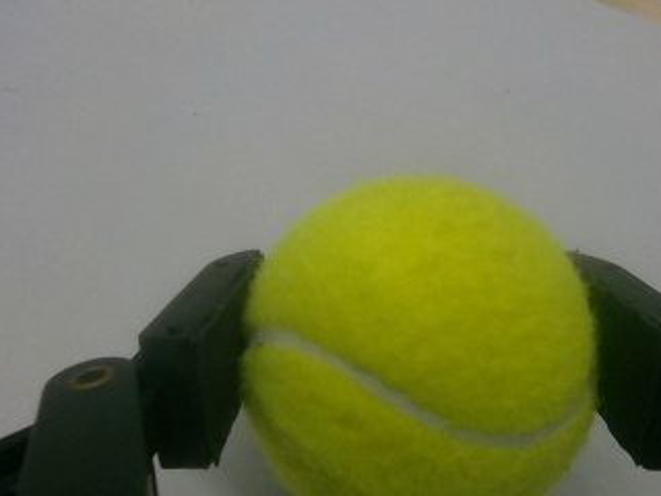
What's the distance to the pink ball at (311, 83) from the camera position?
not in view
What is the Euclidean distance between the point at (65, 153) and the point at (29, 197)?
2.2 cm
